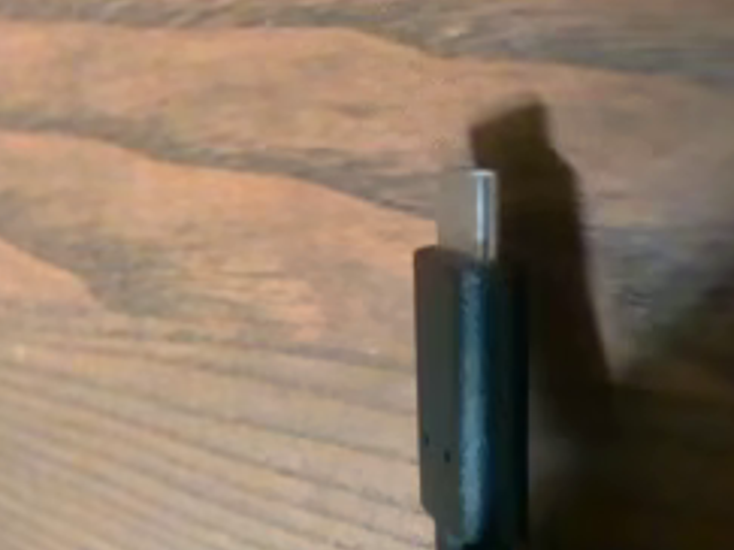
The surface at column 252, row 10 and the surface at column 25, row 107 differ in depth, and the closer of them is the surface at column 252, row 10.
Between the surface at column 149, row 104 and the surface at column 370, row 355, the distance is 38 mm.
In the real scene, the surface at column 608, row 472 and the surface at column 25, row 107 are separated by 88 mm, point to point.
